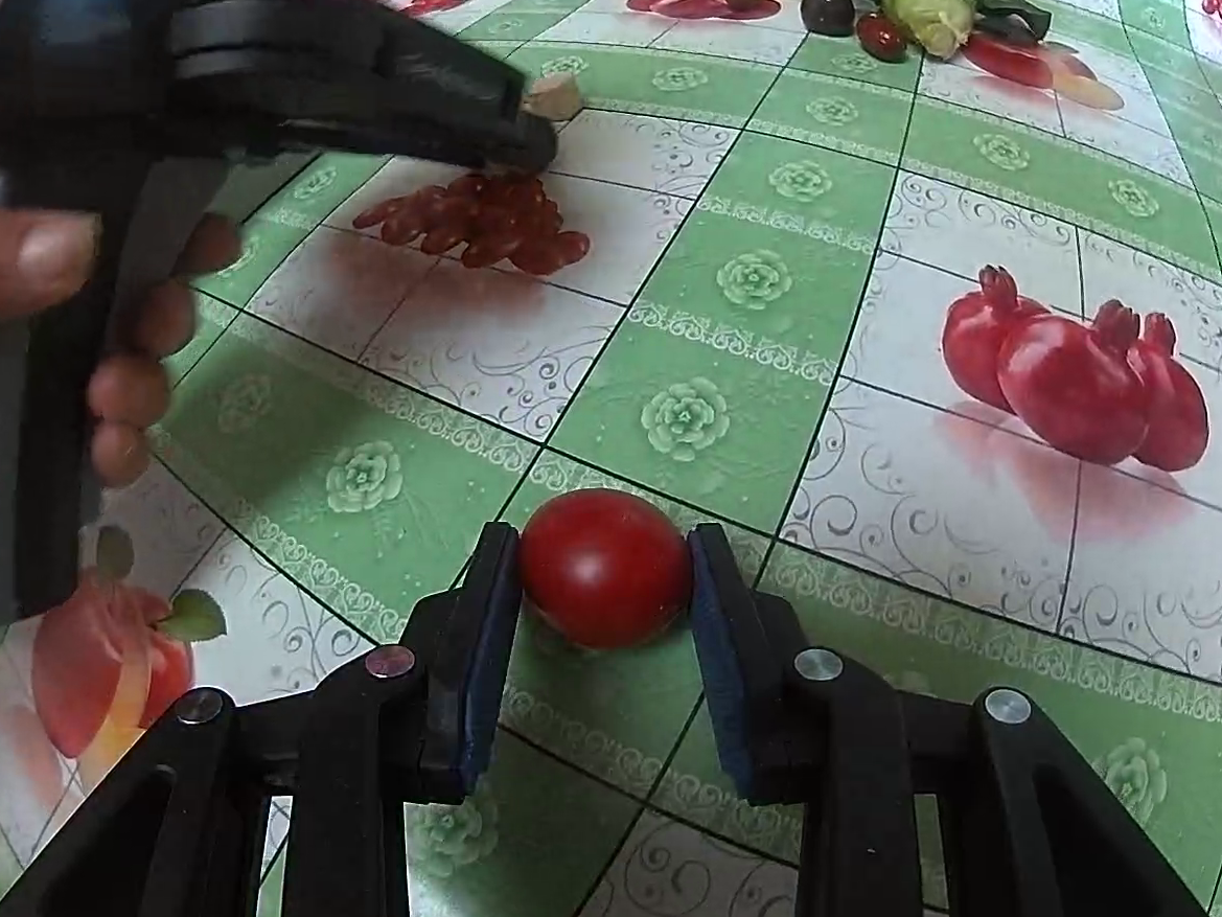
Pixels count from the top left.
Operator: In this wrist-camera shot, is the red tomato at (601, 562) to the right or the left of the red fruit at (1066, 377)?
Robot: Left.
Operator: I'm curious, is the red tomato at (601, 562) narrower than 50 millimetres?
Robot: Yes.
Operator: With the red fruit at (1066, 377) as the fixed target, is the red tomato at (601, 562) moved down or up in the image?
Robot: Up.
